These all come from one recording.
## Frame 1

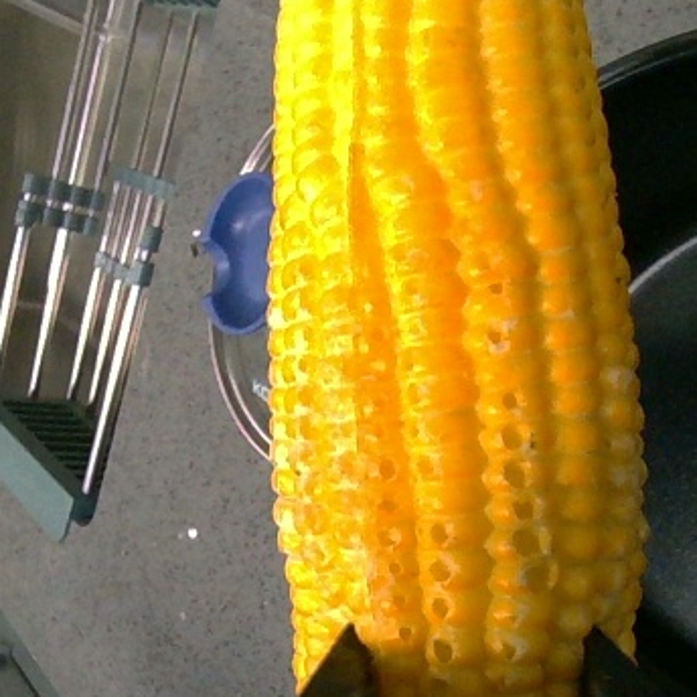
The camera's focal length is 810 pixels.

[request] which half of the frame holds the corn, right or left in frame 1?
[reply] Right
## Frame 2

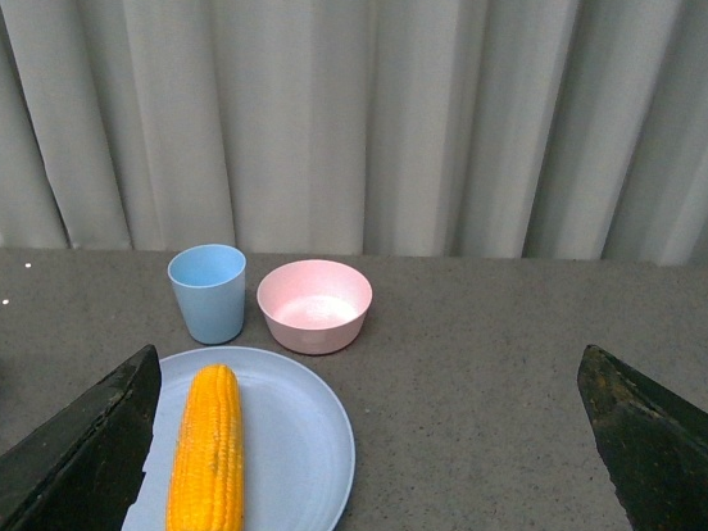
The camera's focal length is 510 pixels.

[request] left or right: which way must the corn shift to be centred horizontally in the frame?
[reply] Right
